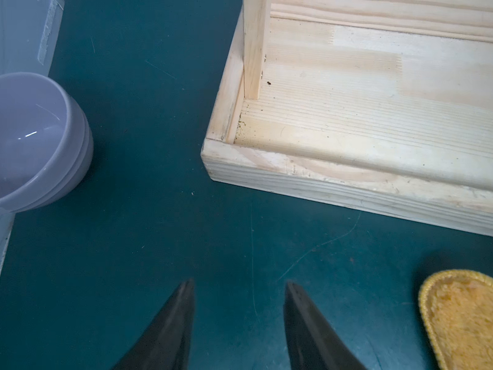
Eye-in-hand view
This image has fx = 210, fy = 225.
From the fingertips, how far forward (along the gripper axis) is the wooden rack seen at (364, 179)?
7.2 centimeters from the fingertips.
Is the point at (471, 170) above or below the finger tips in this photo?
In the photo, the point at (471, 170) is above the finger tips.
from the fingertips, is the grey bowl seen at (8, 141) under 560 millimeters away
Yes.
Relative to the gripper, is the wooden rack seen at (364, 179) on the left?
No.
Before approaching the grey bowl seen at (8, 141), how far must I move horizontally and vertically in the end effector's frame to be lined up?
The gripper should go 23.1 centimeters to the left and 2.7 centimeters up.
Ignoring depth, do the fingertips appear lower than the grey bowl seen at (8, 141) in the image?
Yes.
